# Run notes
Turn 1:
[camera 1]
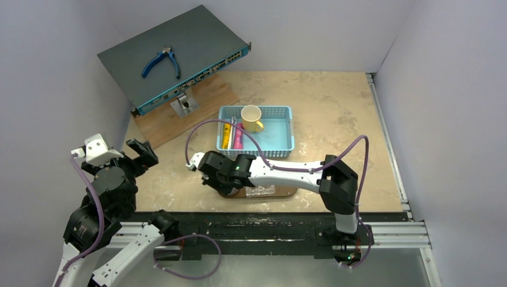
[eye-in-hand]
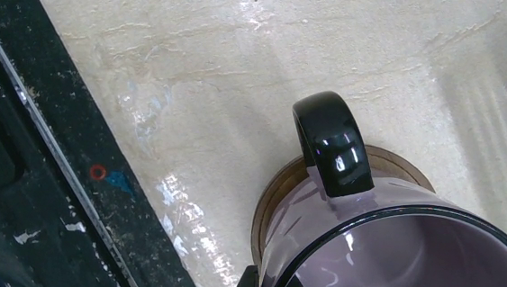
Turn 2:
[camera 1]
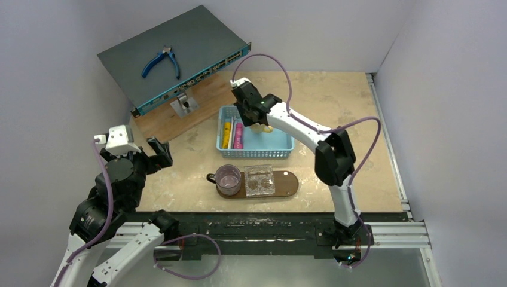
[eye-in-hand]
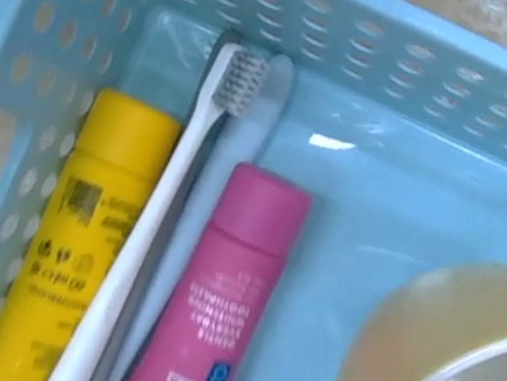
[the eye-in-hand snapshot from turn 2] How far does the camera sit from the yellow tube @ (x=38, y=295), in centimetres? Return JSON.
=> {"answer_cm": 23.5}
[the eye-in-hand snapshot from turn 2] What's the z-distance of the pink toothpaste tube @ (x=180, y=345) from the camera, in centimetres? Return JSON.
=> {"answer_cm": 23.5}
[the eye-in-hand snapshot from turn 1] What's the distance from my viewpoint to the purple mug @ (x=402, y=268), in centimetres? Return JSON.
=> {"answer_cm": 15.9}
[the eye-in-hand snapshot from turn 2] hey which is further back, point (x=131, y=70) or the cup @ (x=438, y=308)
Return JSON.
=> {"answer": "point (x=131, y=70)"}
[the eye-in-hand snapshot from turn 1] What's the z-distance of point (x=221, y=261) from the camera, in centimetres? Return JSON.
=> {"answer_cm": 22.9}
